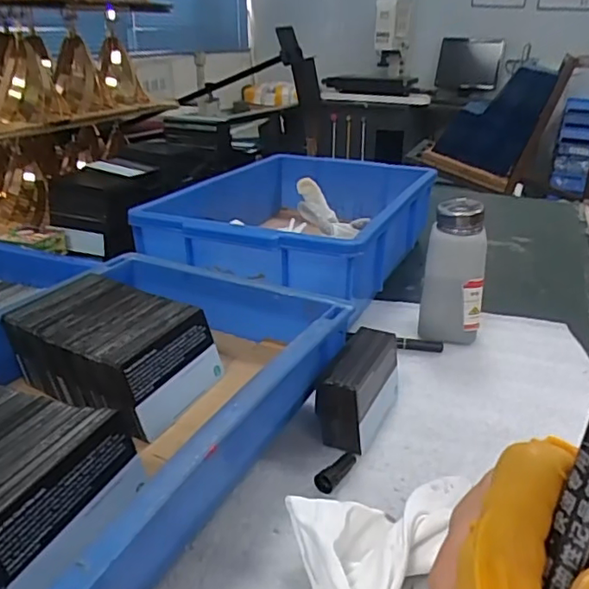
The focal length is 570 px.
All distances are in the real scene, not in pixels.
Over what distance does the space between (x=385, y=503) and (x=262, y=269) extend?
0.254m

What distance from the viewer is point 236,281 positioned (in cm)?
44.9

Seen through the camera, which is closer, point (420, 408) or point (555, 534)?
point (555, 534)

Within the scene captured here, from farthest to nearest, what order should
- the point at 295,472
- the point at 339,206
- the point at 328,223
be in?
1. the point at 339,206
2. the point at 328,223
3. the point at 295,472

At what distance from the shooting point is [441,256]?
494 mm

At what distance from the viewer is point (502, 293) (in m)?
0.616

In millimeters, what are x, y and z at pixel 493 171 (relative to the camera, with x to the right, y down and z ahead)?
(662, -409, 1902)

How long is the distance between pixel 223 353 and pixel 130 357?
0.108 metres

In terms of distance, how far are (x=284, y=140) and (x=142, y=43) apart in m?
1.847

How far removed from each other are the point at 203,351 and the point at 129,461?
112mm

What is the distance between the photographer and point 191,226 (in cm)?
52.7

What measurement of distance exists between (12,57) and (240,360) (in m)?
0.545

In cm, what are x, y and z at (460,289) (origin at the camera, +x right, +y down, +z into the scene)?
(14.4, -0.4, 49.5)

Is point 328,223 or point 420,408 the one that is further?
point 328,223

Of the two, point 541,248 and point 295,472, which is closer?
point 295,472

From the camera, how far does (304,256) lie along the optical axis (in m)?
0.507

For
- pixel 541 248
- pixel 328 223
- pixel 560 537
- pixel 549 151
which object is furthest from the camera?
pixel 549 151

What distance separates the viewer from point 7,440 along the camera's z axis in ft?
0.889

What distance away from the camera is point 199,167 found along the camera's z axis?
797mm

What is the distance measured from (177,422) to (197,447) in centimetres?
9.9

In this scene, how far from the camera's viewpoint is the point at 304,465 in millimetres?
374

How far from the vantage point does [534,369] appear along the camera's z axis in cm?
49.1

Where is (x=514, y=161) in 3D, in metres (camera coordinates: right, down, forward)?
(0.714, -0.434, 1.859)
